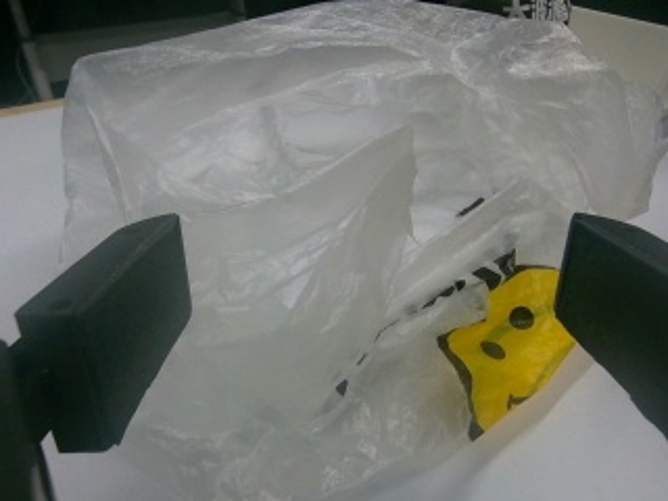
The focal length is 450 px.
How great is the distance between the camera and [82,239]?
0.18 meters

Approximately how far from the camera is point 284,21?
234mm

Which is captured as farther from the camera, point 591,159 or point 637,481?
point 591,159

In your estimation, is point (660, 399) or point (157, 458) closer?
point (660, 399)

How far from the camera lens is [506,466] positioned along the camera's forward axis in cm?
18.3

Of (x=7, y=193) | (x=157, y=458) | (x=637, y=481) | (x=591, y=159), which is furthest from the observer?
(x=7, y=193)

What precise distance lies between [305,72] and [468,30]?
0.364 feet

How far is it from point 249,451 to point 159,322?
77 mm

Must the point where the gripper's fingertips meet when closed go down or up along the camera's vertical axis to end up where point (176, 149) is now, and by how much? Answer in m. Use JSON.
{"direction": "up", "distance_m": 0.046}

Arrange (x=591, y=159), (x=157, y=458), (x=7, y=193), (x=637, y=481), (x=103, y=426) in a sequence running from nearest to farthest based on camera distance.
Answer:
(x=103, y=426) → (x=157, y=458) → (x=637, y=481) → (x=591, y=159) → (x=7, y=193)

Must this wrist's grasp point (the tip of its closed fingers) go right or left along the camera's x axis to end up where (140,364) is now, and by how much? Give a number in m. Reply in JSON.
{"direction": "left", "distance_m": 0.044}

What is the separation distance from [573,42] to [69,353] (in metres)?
0.26

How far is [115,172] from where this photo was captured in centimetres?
16.5

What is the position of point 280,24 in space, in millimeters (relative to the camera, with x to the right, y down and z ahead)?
(-27, -116, 233)

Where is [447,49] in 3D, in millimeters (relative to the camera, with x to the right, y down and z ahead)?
(63, -112, 250)

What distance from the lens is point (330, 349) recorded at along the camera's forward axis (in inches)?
5.79

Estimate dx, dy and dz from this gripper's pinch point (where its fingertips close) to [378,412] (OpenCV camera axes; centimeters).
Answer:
(0.3, 5.2, 4.0)

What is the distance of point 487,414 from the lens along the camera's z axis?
0.594ft

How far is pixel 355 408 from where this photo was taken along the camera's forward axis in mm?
151

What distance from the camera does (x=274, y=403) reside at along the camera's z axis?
147 millimetres

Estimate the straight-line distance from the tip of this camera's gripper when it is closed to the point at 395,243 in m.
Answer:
0.06

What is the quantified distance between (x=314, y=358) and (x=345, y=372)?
0.02 m

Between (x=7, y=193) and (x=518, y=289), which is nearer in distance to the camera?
(x=518, y=289)

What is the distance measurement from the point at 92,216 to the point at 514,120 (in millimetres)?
209

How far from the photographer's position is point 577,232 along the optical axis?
9.3 cm

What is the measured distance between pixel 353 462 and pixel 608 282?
91 millimetres

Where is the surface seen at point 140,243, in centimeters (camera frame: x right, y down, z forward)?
(-3.2, -0.1, 7.6)
